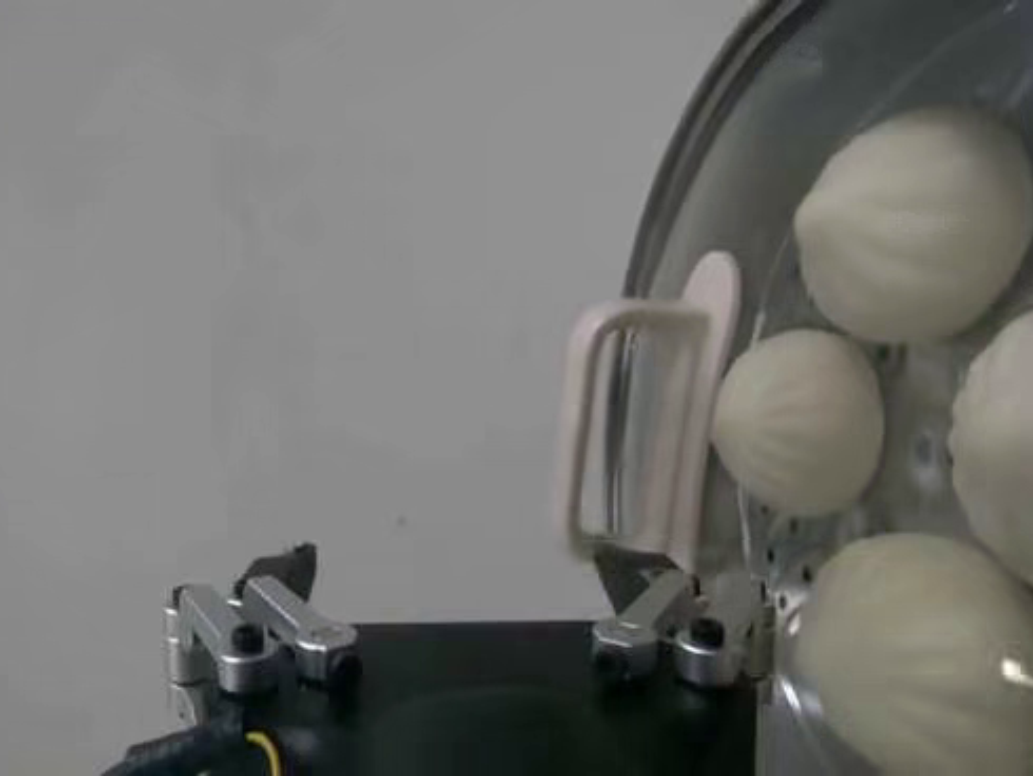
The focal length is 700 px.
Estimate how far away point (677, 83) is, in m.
0.550
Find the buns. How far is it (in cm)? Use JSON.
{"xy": [913, 222], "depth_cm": 21.2}
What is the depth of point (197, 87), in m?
0.527
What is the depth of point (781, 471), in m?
0.276
